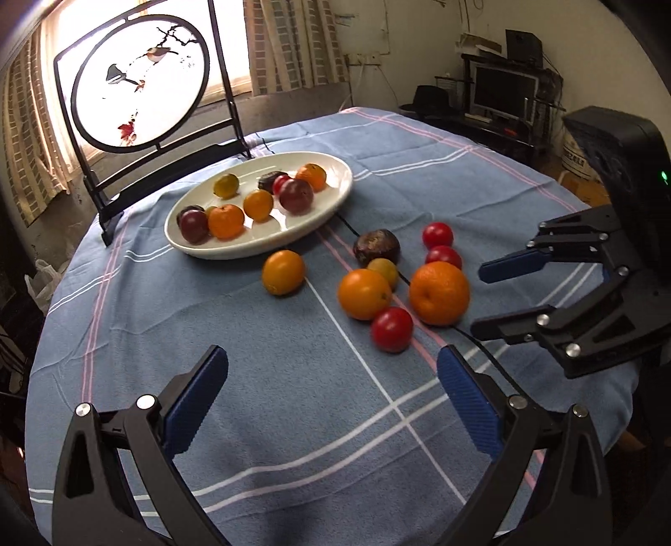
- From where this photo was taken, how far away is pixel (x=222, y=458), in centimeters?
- 12.1 cm
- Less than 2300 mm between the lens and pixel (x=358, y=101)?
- yes
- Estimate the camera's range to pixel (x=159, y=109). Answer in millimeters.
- 337 mm
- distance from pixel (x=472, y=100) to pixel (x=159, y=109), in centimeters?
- 162.1 cm
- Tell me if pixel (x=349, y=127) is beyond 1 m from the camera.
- no
